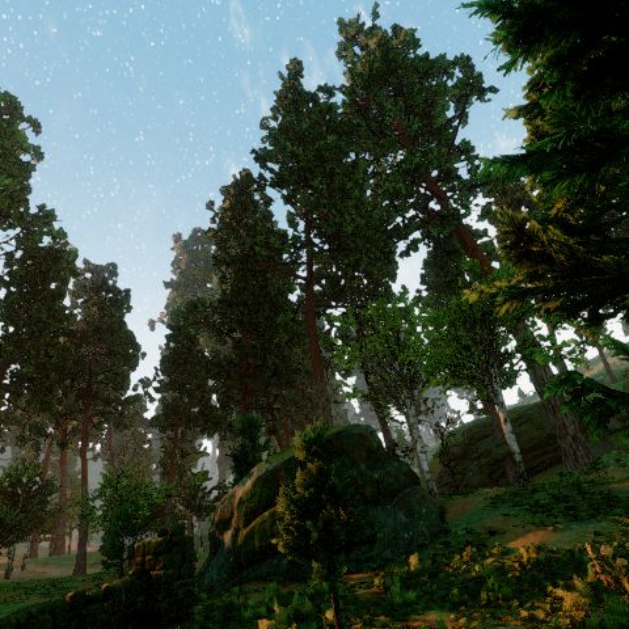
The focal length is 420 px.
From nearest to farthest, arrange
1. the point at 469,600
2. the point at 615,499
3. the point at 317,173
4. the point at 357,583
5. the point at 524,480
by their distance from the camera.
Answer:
the point at 469,600 < the point at 357,583 < the point at 615,499 < the point at 524,480 < the point at 317,173

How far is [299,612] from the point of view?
28.7 ft

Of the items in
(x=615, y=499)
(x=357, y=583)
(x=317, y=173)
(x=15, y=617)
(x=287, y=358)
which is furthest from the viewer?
(x=317, y=173)

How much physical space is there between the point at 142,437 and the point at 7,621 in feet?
219

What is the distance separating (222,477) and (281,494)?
7272 centimetres

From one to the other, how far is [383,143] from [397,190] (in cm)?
677

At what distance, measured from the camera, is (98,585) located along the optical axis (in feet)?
62.4

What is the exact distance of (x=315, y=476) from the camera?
7.07 meters

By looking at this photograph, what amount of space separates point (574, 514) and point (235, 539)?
1091 cm

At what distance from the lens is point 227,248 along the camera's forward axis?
44.7 metres

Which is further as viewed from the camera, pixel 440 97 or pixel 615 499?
pixel 440 97

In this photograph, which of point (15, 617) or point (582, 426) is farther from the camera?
point (582, 426)

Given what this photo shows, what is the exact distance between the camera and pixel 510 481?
38.0m

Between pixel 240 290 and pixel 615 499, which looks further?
pixel 240 290

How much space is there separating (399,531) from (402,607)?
5.35m

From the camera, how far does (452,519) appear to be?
1465cm

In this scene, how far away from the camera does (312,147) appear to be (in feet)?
124

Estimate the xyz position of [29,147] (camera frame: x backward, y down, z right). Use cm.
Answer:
(-4755, -1870, -3232)

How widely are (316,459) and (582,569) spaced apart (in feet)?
22.4

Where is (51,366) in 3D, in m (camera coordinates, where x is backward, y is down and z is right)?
(-36.60, 4.78, -23.96)

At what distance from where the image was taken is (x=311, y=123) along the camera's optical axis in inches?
1539

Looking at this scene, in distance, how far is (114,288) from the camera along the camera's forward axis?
48049 millimetres

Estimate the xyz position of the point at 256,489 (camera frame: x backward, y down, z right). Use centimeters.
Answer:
(-1444, 630, -211)
